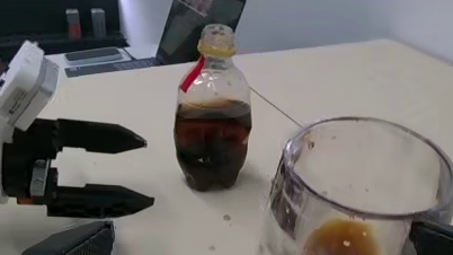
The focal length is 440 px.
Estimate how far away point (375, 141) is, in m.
0.175
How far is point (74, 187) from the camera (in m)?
0.321
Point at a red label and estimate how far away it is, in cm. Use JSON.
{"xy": [192, 77], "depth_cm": 36.5}
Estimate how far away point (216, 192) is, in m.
0.415
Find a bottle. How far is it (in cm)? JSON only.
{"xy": [212, 131], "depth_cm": 37.5}
